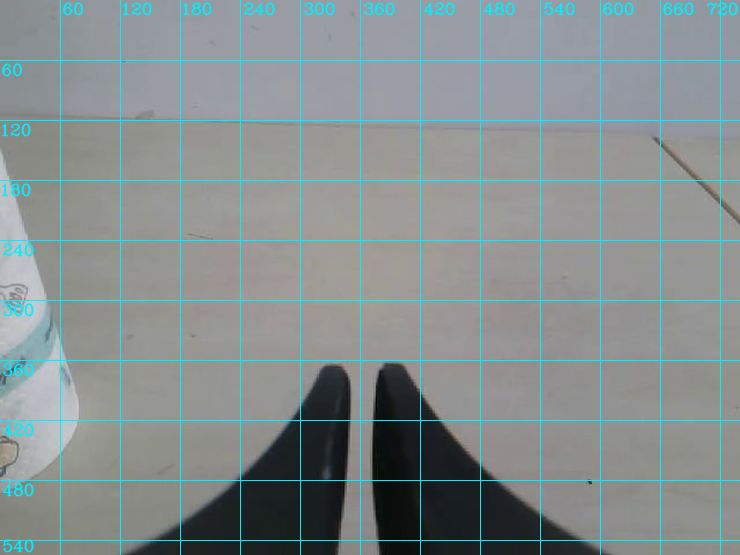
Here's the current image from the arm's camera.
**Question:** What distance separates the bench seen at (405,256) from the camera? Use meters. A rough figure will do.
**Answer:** I'd say 0.45 m.

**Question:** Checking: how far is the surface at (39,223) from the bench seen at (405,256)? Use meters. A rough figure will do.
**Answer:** Close to 0.30 m.

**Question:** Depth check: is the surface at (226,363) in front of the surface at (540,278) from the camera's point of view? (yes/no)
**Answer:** yes

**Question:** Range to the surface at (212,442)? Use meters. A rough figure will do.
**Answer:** Roughly 0.31 m.

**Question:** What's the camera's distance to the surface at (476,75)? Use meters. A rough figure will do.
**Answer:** The camera is 0.63 m from the surface at (476,75).

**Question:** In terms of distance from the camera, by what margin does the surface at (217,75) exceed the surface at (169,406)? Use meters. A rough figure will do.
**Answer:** Approximately 0.30 m.

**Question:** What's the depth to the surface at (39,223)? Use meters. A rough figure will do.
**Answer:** Looks like 0.48 m.

